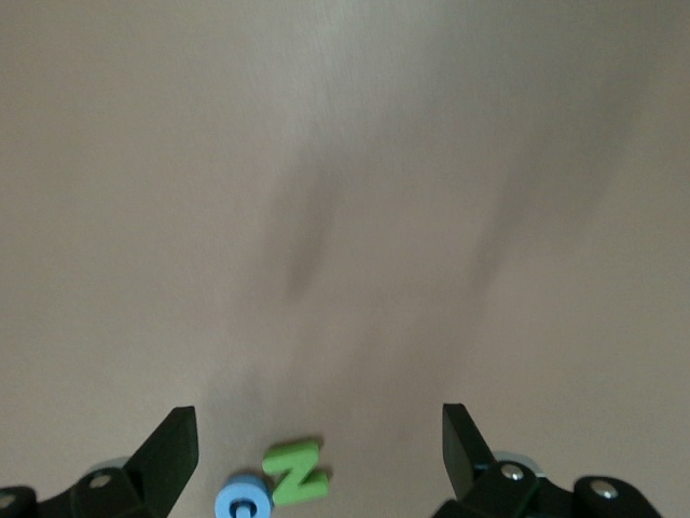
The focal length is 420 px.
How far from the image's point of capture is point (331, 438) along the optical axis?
236mm

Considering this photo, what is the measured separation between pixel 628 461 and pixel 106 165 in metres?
0.330

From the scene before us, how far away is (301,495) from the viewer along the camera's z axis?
0.775 ft

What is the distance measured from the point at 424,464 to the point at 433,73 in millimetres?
212

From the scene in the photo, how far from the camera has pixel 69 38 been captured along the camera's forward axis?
0.659 ft

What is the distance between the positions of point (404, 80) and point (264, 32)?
7.2 centimetres

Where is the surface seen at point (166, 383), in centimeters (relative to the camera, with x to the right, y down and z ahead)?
(-10.0, 6.8, 23.0)

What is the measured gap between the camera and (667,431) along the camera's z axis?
0.236 metres

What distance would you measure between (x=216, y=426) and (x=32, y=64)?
0.684 ft

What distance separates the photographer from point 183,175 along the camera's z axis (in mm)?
212

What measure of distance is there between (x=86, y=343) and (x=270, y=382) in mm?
102

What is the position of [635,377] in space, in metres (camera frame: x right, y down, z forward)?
(0.161, 0.065, 0.231)

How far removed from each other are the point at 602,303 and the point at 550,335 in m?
0.032

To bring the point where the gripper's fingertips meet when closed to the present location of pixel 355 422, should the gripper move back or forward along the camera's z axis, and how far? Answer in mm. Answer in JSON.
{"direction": "forward", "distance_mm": 71}

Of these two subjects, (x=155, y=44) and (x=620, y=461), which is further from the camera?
(x=620, y=461)

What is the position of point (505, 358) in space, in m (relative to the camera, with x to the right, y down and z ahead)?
(0.087, 0.054, 0.229)

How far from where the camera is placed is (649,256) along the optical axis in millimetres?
220

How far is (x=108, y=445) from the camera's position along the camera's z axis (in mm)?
236

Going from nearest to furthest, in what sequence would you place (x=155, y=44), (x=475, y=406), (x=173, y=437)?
(x=173, y=437), (x=155, y=44), (x=475, y=406)

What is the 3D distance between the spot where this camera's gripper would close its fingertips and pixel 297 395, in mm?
72

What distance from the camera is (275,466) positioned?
232 mm

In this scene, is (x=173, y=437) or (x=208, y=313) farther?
(x=208, y=313)

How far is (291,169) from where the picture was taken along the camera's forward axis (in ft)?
0.695

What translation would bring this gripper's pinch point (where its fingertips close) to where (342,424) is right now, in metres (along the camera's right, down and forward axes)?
(0.008, 0.033, 0.071)

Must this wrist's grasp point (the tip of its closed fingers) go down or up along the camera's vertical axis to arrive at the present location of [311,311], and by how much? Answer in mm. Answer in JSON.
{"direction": "up", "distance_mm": 33}

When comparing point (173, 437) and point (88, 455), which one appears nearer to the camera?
point (173, 437)

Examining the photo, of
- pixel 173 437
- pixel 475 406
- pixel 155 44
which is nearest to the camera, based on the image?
pixel 173 437
